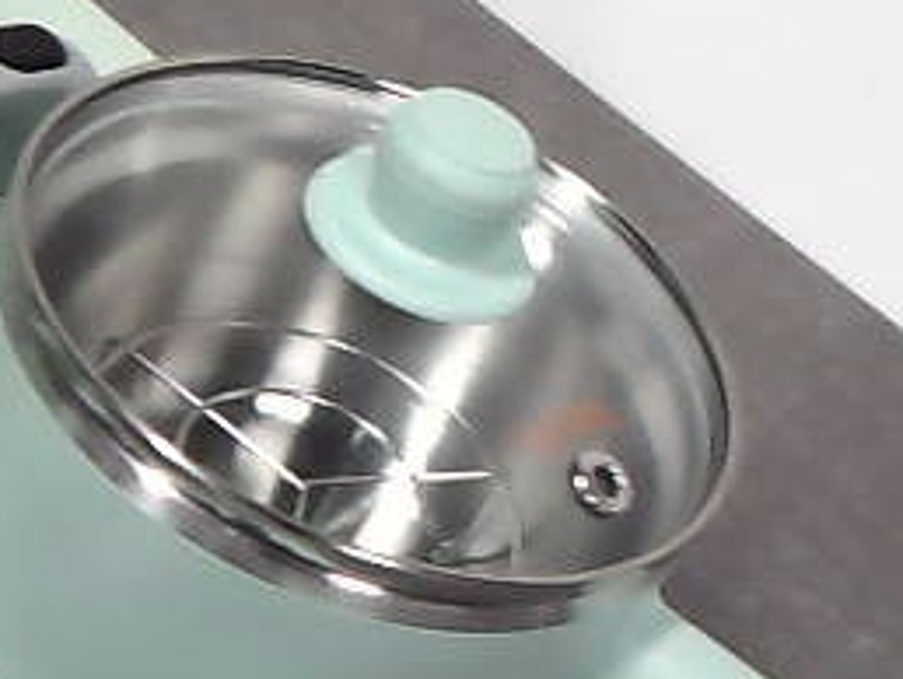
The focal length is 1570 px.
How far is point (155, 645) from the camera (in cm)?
29.5
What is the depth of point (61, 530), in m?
0.29
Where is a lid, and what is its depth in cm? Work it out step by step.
Location: (397, 365)
Endpoints: (1, 275), (727, 412)
Span in pixels = sqrt((727 - 1)^2 + (412 - 275)^2) = 739 px
Actual span: about 15.6 cm
Depth = focal length * actual span / span in pixels = 1570 * 15.6 / 739 = 33.1 cm
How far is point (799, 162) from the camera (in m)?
0.72
